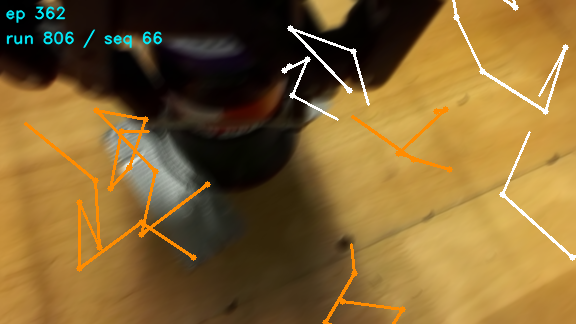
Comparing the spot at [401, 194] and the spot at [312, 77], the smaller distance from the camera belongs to the spot at [312, 77].
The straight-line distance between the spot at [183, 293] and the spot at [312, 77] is 17.6cm.
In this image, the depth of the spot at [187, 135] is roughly 19.3cm.
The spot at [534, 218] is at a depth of 25.9cm.
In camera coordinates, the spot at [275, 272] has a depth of 22.9cm.
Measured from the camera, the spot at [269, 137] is 20.7cm away.
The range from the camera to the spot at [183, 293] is 21.9cm.
